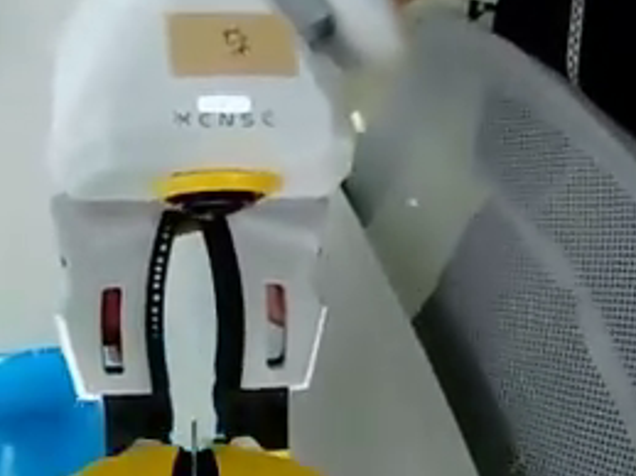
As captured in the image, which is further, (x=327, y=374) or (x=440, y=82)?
(x=440, y=82)

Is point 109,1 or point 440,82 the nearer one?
point 109,1

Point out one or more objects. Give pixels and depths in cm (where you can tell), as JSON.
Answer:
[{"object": "mesh chair", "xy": [624, 361]}, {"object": "tan square label", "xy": [234, 45], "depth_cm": 9.4}]

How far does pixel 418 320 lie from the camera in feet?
1.245

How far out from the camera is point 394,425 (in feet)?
0.921

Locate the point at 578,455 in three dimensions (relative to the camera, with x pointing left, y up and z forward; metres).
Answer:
(-0.151, -0.117, 0.244)

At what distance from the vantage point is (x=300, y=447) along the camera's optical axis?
26.6 centimetres

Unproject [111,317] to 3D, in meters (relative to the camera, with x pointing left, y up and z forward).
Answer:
(0.061, -0.025, 0.146)

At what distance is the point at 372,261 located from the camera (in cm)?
36.7

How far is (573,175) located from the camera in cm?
28.7

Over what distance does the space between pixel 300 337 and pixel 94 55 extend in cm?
10.5

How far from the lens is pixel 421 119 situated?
0.385 meters

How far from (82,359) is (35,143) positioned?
369 millimetres

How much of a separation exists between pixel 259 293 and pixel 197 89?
3.16 inches

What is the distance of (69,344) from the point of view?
0.142 meters

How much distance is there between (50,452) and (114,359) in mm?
144

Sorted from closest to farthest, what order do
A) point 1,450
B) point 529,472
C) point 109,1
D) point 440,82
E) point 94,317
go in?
point 109,1 < point 94,317 < point 1,450 < point 529,472 < point 440,82

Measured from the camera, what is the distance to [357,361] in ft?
1.012
